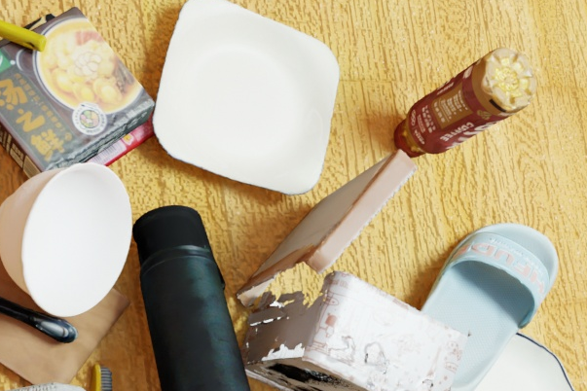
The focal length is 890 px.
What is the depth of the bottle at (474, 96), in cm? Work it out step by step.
Opposite edges: (394, 141), (531, 67)
True size: about 14.6 cm
Apparent size = sqrt((531 - 394)^2 + (141 - 67)^2) = 156 px
Distance from the camera = focal length * true size / apparent size = 890 * 14.6 / 156 = 83.3 cm
